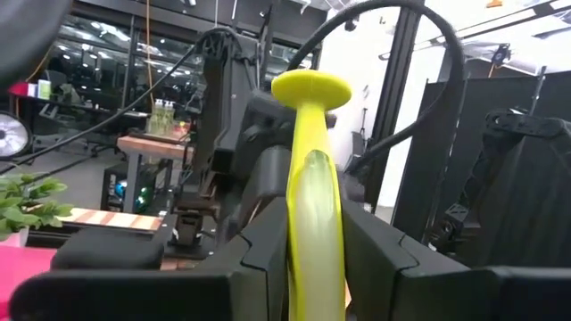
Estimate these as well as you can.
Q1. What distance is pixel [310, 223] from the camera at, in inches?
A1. Roughly 3.5 inches

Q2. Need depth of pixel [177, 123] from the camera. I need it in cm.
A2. Roughly 206.3 centimeters

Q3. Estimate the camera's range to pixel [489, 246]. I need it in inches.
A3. Roughly 80.3 inches

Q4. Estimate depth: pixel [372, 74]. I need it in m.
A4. Roughly 4.014 meters

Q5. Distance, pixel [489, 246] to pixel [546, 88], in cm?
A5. Roughly 112.1 centimeters

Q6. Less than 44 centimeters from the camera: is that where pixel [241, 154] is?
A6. Yes

